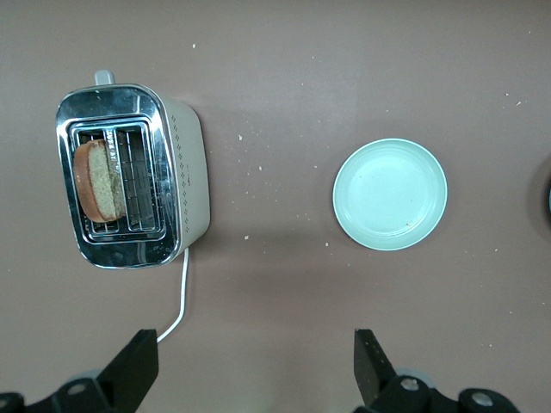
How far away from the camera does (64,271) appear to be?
2.189ft

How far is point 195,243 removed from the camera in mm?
641

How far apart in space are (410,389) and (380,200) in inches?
20.71

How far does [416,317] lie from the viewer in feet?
2.103

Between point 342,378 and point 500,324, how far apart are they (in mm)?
323

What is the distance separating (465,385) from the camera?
0.659 meters

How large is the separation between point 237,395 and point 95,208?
1.645 feet

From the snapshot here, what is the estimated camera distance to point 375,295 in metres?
0.638

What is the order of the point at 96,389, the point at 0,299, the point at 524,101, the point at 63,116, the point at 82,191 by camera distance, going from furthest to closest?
the point at 0,299
the point at 524,101
the point at 63,116
the point at 82,191
the point at 96,389

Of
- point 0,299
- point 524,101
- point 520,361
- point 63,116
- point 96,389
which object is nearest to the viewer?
point 96,389

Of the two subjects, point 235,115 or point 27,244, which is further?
point 27,244

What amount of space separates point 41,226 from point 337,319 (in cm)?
61.0

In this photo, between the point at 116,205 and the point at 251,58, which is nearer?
the point at 116,205

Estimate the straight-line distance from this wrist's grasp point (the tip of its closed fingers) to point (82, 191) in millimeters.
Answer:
336

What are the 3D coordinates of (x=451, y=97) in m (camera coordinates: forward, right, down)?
(0.571, 0.299, -0.194)

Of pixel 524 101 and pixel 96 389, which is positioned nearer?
pixel 96 389

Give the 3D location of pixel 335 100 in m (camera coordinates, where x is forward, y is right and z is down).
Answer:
(0.582, 0.100, -0.192)

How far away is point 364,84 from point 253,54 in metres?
0.200

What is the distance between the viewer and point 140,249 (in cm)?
45.7

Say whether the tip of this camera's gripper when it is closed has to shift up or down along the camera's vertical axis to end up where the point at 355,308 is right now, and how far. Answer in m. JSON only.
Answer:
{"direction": "down", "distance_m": 0.128}

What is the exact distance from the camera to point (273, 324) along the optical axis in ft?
2.164

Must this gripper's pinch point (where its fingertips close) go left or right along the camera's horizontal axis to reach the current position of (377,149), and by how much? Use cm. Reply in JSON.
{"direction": "right", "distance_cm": 18.4}

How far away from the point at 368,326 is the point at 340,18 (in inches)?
22.17

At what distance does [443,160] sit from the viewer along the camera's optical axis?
589 millimetres

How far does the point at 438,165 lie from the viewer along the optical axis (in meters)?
0.571

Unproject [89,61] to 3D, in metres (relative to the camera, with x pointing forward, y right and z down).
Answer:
(0.594, -0.339, -0.268)

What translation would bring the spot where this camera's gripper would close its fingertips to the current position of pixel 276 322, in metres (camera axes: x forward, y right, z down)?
(0.494, 0.007, 0.159)
